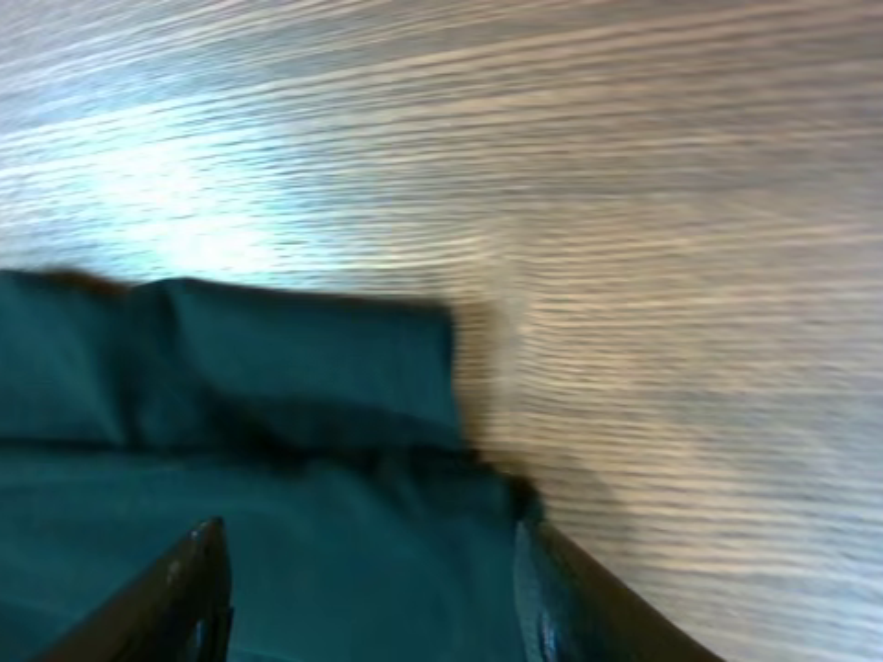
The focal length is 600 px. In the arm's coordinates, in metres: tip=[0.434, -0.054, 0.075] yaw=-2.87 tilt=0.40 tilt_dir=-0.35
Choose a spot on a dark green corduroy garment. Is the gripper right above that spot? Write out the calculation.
Dark green corduroy garment: at (46, 416)
Where the gripper would land: (482, 394)
Error right in the image ~ -0.171 m
Error up in the image ~ -0.027 m
Image right, in the arm's axes = (cos(yaw), sin(yaw)) = (cos(-2.87), sin(-2.87)) = (-0.963, -0.268)
Image up, in the arm's axes = (-sin(yaw), cos(yaw)) = (0.268, -0.963)
Move = error right * image right + error up * image up = -0.171 * (-0.963, -0.268) + (-0.027) * (0.268, -0.963) = (0.157, 0.072) m
Goal = tip + move = (0.434, -0.054) + (0.157, 0.072) = (0.591, 0.018) m
Distance to move = sqrt(0.157**2 + 0.072**2) = 0.173 m
Lined up (within 0.02 m)? 0.173 >= 0.02, so no
